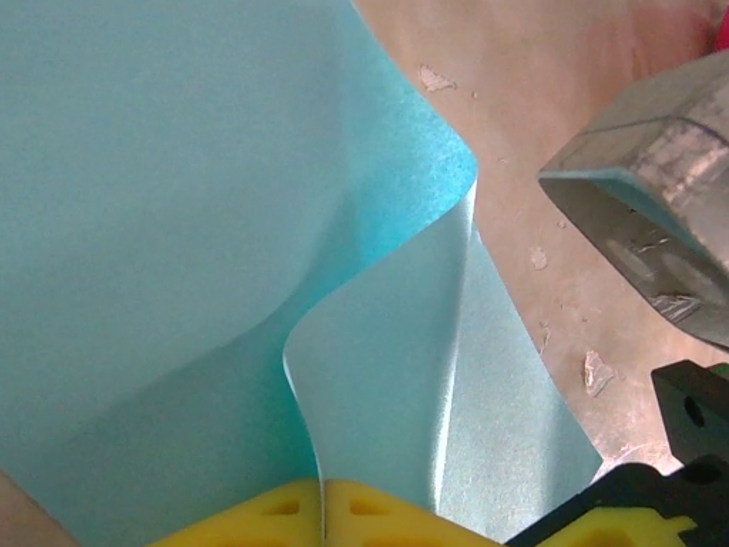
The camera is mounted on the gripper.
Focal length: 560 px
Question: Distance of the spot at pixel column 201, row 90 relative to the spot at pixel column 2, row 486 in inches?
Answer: Just about 2.5 in.

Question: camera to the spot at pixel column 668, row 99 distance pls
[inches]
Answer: Maybe 3.1 in.

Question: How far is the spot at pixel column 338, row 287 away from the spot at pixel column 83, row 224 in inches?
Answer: They're about 1.8 in apart.

